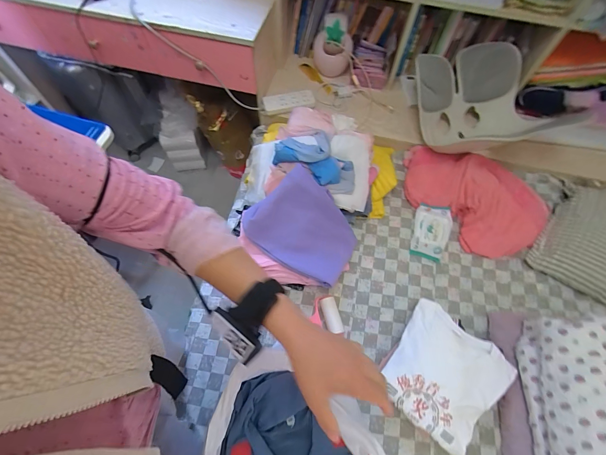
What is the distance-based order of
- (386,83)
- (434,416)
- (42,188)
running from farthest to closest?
(386,83), (434,416), (42,188)

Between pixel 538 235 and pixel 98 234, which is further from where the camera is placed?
pixel 538 235

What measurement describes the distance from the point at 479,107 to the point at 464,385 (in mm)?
922

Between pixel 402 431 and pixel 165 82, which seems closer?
pixel 402 431

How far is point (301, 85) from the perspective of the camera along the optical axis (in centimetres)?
120.8

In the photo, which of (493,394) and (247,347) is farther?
(493,394)

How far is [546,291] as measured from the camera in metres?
0.902

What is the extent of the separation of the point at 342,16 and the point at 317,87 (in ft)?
0.814

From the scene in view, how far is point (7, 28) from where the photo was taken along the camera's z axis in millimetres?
1022

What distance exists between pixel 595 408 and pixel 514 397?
6.62 inches

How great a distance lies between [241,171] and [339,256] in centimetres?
92.8

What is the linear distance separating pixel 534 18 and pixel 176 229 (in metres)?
1.147

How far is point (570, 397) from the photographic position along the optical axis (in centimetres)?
58.4

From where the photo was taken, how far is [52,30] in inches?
39.30

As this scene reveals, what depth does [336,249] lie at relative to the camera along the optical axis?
837 millimetres

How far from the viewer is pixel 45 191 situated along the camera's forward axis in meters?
0.235

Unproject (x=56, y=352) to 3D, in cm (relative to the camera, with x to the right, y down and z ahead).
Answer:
(-16.7, 8.5, 20.1)

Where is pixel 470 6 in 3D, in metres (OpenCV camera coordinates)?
(0.503, -0.665, 0.888)

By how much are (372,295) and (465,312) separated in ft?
0.893

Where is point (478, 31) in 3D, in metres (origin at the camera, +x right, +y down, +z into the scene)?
(0.598, -0.667, 1.006)

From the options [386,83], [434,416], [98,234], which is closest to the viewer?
[98,234]

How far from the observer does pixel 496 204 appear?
0.909 meters

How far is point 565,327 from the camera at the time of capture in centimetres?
62.6
